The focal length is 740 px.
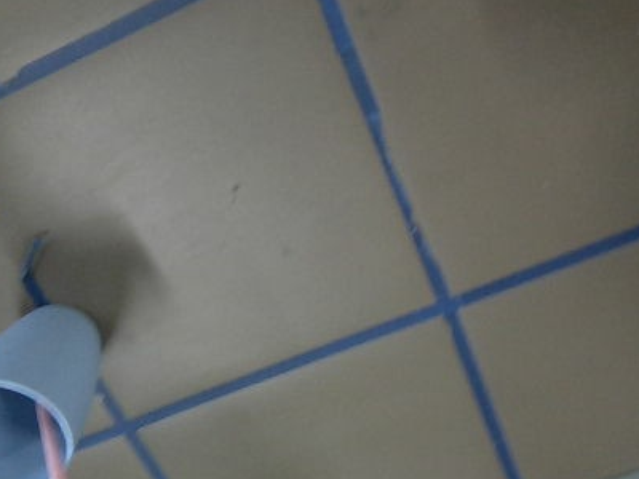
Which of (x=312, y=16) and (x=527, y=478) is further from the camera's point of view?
(x=527, y=478)

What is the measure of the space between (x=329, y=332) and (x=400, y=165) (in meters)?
0.12

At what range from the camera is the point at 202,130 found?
0.44 m

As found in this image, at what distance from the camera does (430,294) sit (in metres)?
0.48

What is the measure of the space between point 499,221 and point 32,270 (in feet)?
0.97

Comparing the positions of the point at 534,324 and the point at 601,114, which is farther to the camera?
the point at 534,324

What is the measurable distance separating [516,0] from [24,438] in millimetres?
375

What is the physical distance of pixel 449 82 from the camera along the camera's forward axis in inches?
17.14

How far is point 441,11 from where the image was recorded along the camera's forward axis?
1.384 feet

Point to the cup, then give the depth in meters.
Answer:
(18, 412), 0.437 meters

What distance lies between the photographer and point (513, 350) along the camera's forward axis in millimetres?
498

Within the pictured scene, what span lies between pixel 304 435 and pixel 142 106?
0.25m

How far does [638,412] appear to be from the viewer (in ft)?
1.70

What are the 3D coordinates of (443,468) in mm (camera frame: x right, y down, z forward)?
(89, 166, 529)

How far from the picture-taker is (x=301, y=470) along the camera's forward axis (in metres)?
0.53

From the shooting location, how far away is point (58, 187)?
451mm

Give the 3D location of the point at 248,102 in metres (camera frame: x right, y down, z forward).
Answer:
(-0.041, -0.079, 0.436)

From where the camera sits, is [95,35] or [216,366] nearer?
[95,35]
